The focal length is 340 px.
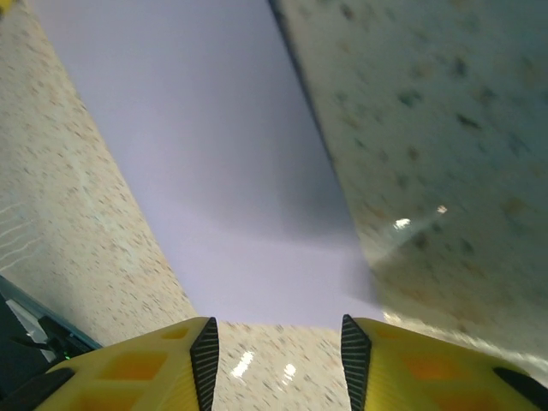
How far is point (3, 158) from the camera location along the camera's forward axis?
0.752 feet

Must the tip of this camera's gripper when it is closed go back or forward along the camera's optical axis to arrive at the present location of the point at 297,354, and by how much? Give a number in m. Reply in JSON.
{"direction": "forward", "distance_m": 0.043}

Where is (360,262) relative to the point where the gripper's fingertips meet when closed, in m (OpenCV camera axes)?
(0.023, -0.019, 0.002)

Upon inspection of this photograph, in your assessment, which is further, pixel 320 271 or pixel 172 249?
pixel 172 249

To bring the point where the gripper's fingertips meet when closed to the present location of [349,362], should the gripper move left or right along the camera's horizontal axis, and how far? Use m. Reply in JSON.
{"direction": "right", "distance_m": 0.017}

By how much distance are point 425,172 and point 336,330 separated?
6.7 centimetres

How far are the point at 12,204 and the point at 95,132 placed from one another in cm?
19.1

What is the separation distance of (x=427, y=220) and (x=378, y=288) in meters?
0.028

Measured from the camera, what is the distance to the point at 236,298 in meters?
0.143

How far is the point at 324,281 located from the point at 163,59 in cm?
8.4

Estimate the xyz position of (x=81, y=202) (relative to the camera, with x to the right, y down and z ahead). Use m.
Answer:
(-0.110, -0.004, 0.188)

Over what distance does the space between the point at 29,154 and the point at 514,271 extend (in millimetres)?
241

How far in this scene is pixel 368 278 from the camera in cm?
9.6

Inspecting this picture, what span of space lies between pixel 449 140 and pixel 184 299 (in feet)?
0.479

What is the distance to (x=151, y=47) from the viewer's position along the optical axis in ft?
0.331

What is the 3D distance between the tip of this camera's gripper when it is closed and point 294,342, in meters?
0.046

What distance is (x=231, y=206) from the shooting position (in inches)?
4.54

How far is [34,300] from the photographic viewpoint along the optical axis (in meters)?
0.433

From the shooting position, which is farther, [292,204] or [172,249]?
[172,249]

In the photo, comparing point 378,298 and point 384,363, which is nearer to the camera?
point 384,363

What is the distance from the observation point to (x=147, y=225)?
0.156 metres

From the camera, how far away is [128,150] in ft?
0.444

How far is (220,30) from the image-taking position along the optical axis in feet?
0.278

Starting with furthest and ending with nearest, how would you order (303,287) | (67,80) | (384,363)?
(67,80) > (303,287) > (384,363)

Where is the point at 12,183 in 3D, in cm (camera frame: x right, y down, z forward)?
(-19.5, -1.9, 24.6)

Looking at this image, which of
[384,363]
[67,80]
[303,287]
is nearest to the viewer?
[384,363]

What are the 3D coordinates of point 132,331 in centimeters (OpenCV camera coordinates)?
(-10.8, 9.3, 25.2)
